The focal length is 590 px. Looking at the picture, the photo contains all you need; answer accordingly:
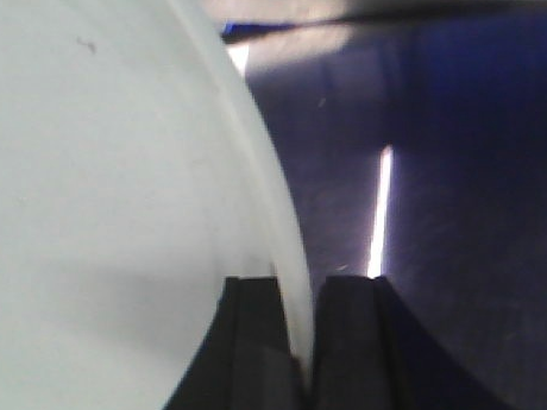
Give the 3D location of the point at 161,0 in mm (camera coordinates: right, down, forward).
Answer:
(-19, -35, 101)

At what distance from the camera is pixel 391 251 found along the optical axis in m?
0.445

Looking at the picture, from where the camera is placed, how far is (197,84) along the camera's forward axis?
4.27 inches

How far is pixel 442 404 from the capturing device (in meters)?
0.075

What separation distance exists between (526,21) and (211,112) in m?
0.510

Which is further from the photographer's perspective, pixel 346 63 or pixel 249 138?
pixel 346 63

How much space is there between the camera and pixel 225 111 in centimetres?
10.8

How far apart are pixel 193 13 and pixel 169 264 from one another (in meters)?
0.068

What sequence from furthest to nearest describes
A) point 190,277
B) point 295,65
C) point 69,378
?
1. point 295,65
2. point 69,378
3. point 190,277

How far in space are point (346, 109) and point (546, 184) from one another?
190mm

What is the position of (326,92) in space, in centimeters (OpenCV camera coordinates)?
(5.1, -11.0, 56.7)

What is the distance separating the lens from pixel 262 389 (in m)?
0.084

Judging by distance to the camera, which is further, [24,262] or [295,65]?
[295,65]

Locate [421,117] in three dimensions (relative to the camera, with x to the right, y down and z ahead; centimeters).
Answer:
(12.9, -7.7, 50.7)

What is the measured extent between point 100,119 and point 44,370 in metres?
0.084

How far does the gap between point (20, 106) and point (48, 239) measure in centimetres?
3.7

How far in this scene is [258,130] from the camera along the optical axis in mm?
109

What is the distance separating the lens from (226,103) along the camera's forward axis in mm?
106

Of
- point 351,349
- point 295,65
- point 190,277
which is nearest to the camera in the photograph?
point 351,349

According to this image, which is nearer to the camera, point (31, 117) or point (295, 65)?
point (31, 117)

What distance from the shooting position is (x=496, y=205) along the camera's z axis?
43.8cm

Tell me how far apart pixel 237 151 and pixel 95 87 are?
4.1 cm

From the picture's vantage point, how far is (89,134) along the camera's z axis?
143 mm
